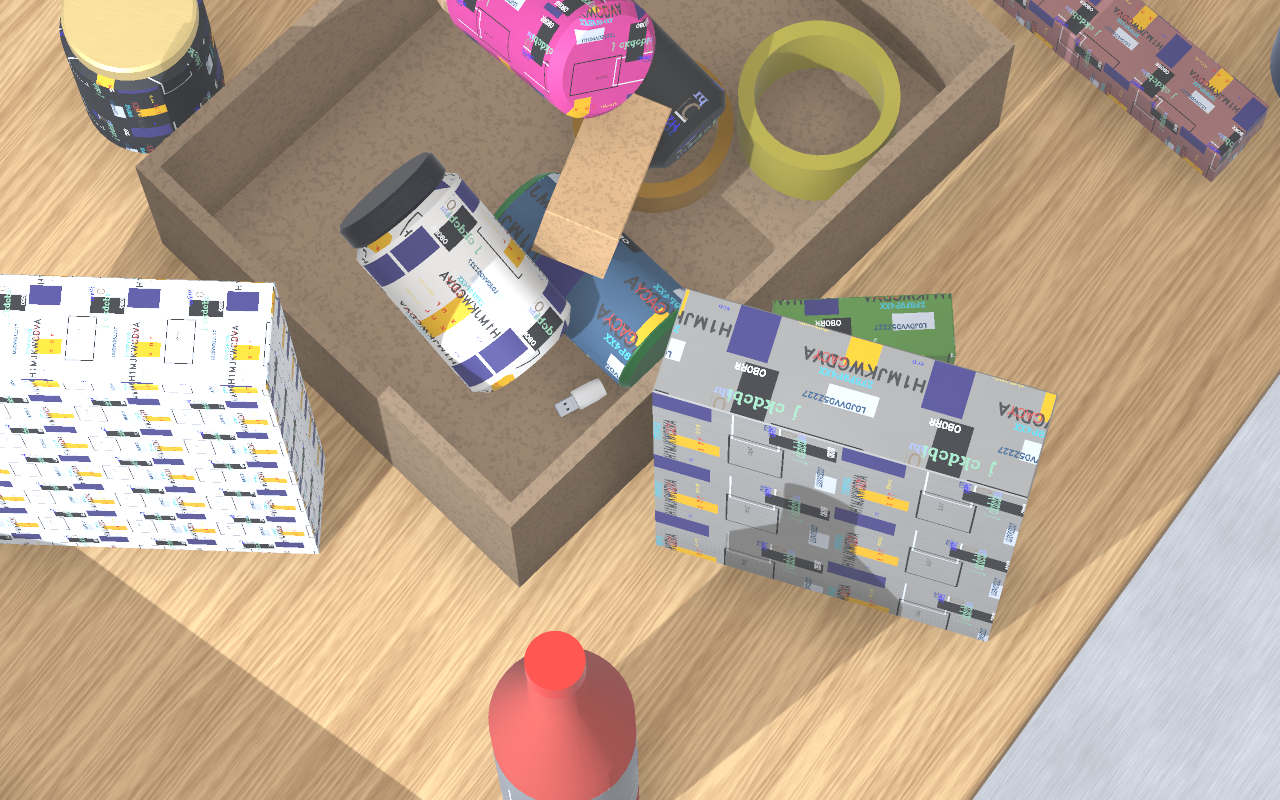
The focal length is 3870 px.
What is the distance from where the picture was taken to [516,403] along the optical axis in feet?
7.36

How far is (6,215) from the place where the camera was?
228.6cm

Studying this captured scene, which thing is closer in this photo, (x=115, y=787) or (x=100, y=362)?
(x=100, y=362)

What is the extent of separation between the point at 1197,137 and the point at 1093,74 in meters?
0.08

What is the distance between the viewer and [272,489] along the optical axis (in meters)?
2.10

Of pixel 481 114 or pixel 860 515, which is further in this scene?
pixel 481 114

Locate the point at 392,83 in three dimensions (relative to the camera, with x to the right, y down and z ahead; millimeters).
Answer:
(-148, -189, 2307)

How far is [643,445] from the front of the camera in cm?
219.2

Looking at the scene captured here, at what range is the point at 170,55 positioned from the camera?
2.19 metres

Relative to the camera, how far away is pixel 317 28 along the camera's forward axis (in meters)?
2.20

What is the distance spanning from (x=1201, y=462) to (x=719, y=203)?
1.050 feet

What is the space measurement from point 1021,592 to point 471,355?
34.3 centimetres

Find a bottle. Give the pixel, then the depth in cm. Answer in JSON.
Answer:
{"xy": [564, 726], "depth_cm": 194.2}

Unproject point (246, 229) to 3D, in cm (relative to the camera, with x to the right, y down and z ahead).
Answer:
(-23.2, -10.0, 227.8)

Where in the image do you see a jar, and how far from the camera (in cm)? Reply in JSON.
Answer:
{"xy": [456, 274], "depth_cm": 213.8}

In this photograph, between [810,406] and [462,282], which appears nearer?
[810,406]

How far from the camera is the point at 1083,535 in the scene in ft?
7.27

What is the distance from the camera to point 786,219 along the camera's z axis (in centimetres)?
227.6

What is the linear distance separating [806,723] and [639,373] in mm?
221
